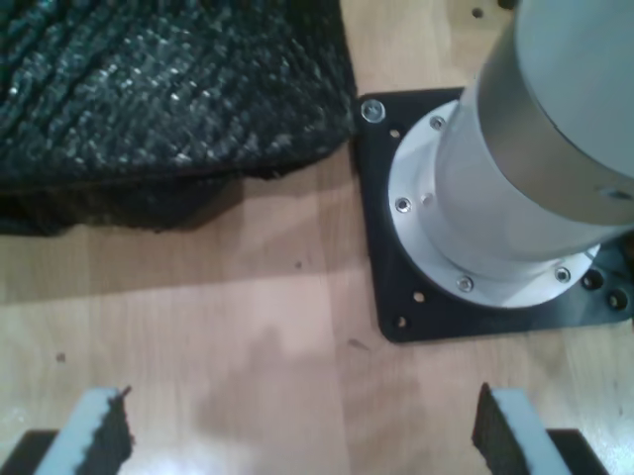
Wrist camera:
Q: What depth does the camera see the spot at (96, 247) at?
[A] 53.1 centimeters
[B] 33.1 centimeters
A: [B]
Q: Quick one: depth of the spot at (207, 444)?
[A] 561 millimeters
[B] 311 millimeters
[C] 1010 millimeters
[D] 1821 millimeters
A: [B]
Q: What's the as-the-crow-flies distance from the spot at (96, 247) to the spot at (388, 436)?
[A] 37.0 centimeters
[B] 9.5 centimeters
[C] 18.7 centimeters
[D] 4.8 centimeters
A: [C]
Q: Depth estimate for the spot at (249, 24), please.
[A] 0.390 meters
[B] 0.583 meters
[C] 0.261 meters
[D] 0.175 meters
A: [C]
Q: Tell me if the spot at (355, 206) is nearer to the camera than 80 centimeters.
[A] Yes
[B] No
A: [A]
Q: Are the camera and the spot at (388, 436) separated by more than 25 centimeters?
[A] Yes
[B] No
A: [A]
